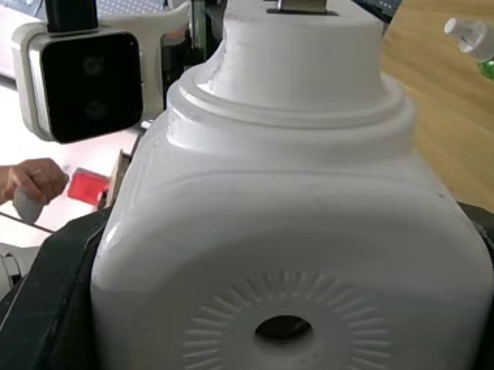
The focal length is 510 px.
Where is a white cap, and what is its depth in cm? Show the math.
Position in the image: (479, 38)
Edges: (465, 50), (480, 21)
Size in pixels = √((480 - 465)² + (50 - 21)²) = 33 px
Physical size ≈ 2.5 cm
Depth = focal length · physical size / size in pixels = 510 · 2.5 / 33 = 38.6 cm
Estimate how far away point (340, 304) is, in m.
0.069
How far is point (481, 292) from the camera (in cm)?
6.7
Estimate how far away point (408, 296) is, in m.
0.067
